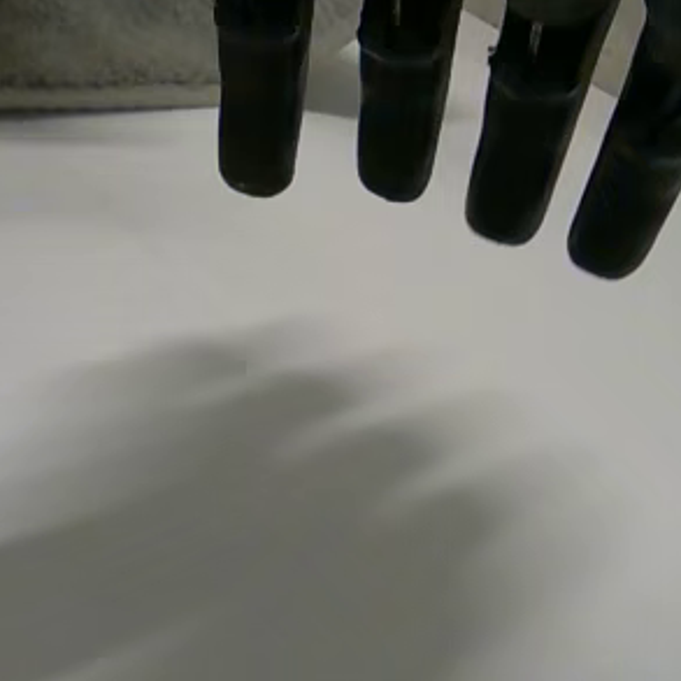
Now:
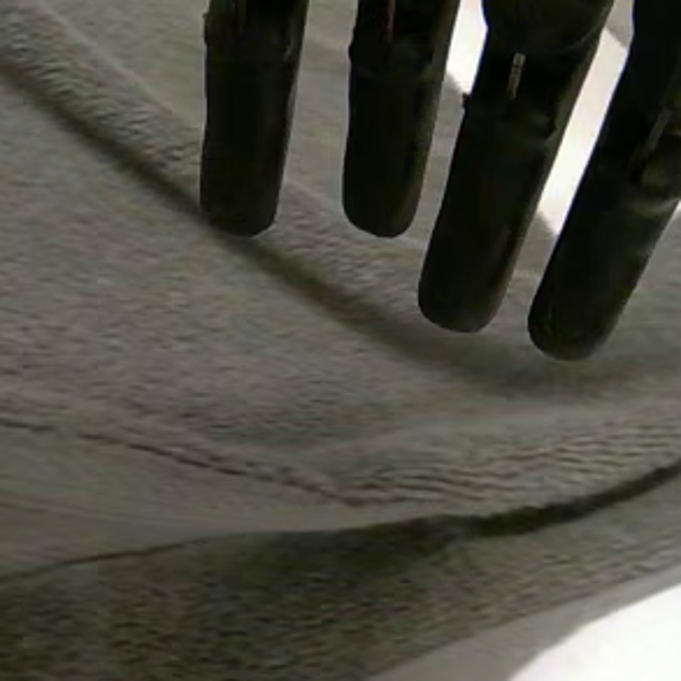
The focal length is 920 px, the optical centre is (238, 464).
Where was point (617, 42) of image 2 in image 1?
hidden
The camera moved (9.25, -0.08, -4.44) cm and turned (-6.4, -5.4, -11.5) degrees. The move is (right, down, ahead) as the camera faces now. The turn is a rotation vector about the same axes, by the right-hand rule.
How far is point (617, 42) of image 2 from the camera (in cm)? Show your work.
Same point in image 1: hidden, so can't triangulate
Estimated depth ≈ 65.5 cm
